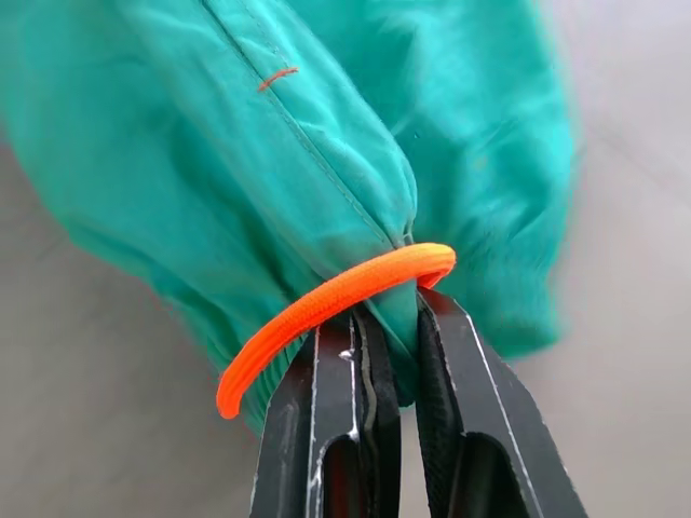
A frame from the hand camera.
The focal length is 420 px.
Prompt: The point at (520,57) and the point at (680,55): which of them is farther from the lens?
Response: point at (680,55)

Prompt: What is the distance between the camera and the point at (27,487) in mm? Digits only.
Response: 171

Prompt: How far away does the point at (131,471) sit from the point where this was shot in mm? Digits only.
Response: 169

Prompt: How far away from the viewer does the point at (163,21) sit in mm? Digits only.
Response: 94

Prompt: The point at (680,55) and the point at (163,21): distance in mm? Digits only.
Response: 240

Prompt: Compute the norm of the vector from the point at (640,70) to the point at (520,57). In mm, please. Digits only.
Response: 80

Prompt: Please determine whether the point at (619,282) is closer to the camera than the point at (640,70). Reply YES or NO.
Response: YES.

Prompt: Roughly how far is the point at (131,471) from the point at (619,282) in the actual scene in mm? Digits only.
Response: 213

